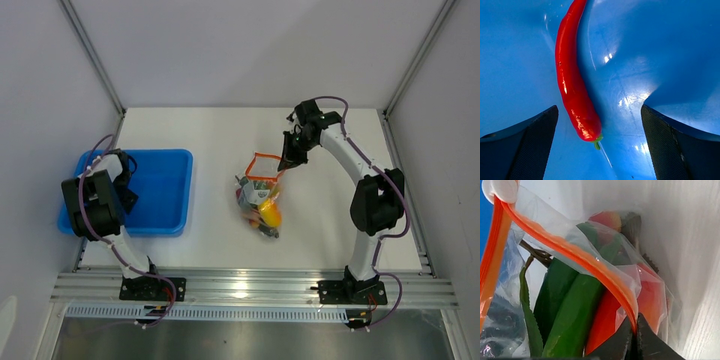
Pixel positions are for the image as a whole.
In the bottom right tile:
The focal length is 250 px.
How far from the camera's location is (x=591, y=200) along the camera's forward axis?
0.297 metres

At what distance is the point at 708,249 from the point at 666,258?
5.1cm

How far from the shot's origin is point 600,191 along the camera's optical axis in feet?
0.924

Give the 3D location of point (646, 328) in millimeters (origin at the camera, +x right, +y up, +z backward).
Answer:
(22, -28, -114)

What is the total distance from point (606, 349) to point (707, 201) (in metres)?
0.176

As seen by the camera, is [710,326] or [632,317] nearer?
[632,317]

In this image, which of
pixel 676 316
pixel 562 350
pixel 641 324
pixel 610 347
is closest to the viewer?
pixel 610 347

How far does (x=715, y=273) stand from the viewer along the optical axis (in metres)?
0.240

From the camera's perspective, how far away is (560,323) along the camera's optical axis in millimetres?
192

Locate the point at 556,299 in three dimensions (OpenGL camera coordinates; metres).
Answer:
(-0.035, -0.024, -0.208)

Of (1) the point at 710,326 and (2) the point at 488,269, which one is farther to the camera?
(1) the point at 710,326

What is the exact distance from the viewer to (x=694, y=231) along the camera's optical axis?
231mm

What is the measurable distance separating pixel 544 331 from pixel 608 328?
5.6 centimetres

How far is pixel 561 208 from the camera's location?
0.340 m

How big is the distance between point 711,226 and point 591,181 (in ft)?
0.461

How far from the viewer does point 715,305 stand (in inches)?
10.19

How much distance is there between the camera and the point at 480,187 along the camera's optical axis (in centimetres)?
41.7
